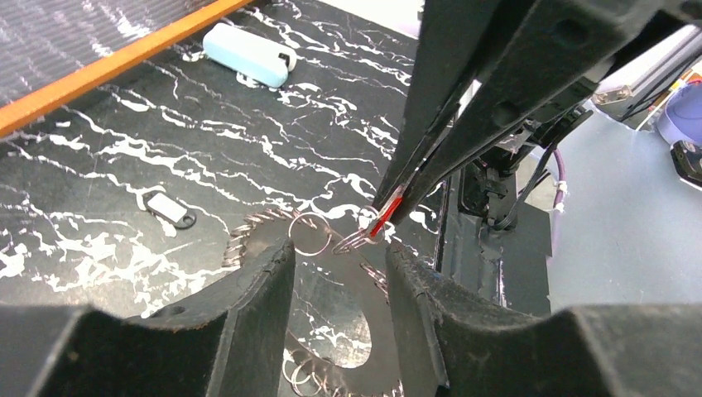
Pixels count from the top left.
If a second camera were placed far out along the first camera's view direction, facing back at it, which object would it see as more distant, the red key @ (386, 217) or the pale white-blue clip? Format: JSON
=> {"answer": "the red key"}
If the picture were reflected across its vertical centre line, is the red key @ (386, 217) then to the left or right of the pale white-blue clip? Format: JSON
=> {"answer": "left"}
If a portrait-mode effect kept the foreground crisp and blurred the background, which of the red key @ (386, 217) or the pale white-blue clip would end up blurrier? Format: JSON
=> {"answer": "the pale white-blue clip"}
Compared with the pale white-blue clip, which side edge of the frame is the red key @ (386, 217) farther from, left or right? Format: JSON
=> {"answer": "left"}
